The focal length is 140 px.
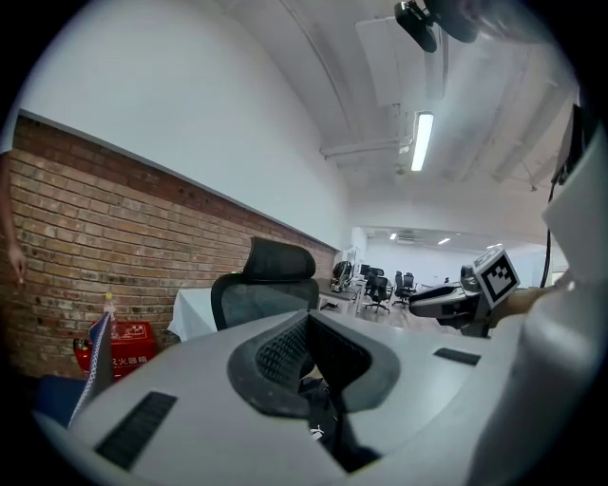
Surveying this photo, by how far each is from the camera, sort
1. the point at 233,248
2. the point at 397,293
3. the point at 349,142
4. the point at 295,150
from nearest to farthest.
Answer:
1. the point at 233,248
2. the point at 295,150
3. the point at 349,142
4. the point at 397,293

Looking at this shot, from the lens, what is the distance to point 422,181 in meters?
2.552

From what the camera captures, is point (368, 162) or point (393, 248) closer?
point (368, 162)

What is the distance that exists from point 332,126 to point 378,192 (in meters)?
1.901

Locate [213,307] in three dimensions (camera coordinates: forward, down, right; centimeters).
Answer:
(34.5, 18.5, -25.5)

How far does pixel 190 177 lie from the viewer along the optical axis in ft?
2.026

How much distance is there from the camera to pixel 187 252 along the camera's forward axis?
0.754m

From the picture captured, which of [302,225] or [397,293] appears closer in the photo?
[302,225]

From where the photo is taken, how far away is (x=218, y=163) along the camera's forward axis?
2.424ft

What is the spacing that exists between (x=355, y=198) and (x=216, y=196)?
3090 millimetres

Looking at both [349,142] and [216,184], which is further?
[349,142]

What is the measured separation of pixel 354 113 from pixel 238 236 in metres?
2.164

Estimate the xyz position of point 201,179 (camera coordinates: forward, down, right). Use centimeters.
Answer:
(67.6, -35.1, -57.5)

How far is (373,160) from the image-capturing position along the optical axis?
88.53 inches

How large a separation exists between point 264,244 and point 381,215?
122.16 inches

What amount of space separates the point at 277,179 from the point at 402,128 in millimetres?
1618

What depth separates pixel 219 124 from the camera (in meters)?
0.679

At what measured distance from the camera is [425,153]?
143.2 cm

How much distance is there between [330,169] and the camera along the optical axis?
222.6 cm

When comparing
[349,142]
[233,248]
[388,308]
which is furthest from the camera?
[388,308]

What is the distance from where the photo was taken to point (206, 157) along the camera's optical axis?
26.35 inches

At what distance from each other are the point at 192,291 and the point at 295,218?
3.761 feet

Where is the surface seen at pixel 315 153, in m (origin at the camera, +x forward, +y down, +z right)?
(1.778, -1.213, 0.167)
